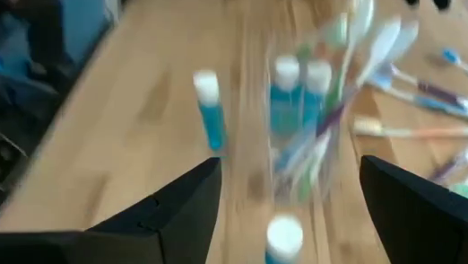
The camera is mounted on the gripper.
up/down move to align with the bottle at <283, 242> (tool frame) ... down by 7 cm
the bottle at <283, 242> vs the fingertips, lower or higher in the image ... lower
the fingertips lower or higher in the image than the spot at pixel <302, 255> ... higher
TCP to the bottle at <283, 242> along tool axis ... 4 cm
